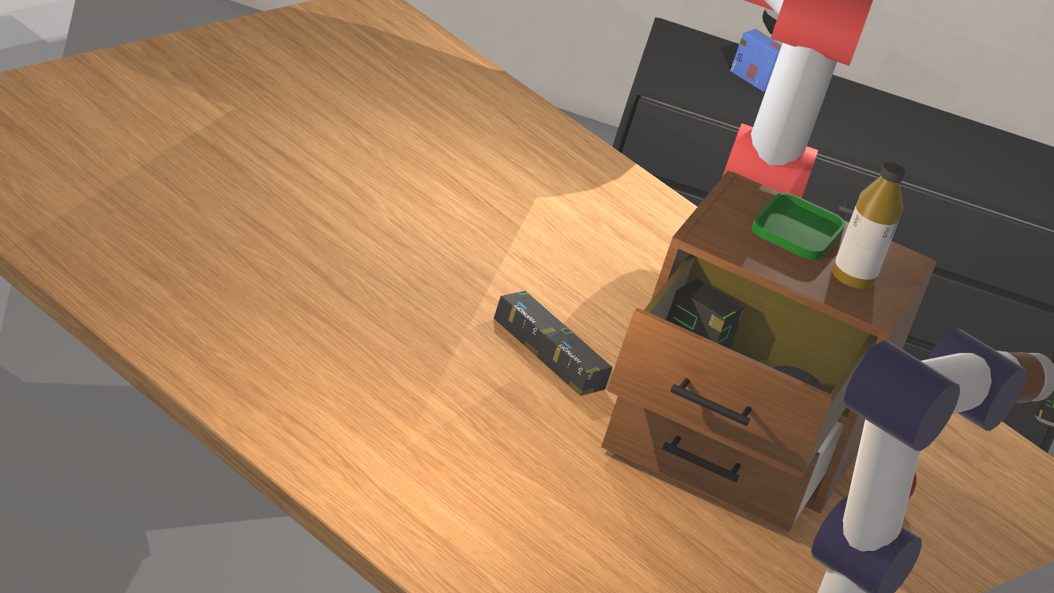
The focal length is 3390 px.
The distance from the camera to the box at (552, 342) is 4.65 meters.
Along the camera's viewing axis, the bottle at (870, 229) is 4.43 meters out.
The camera depth at the point at (710, 522) is 4.46 meters.
The depth gap between the point at (378, 518) and the farther point at (10, 405) is 1.56 meters.
The tray at (798, 226) has a depth from the camera of 4.57 meters.
